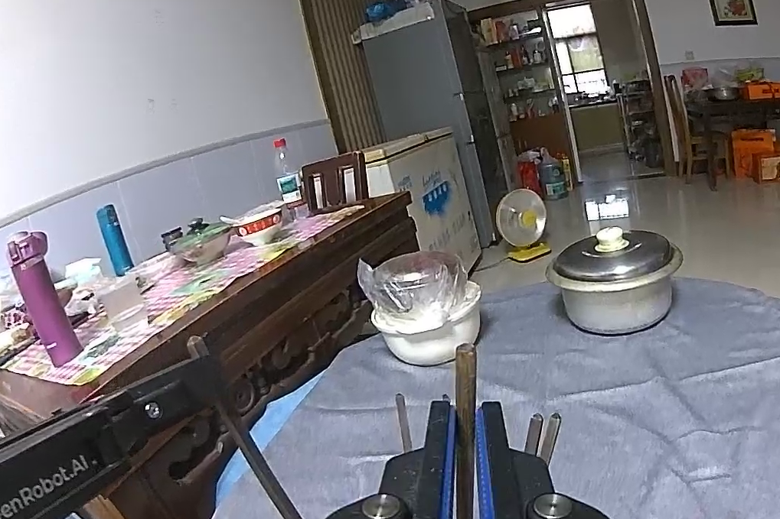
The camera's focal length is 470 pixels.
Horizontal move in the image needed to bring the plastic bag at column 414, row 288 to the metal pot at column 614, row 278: right.
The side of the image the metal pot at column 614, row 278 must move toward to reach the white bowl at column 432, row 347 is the left.
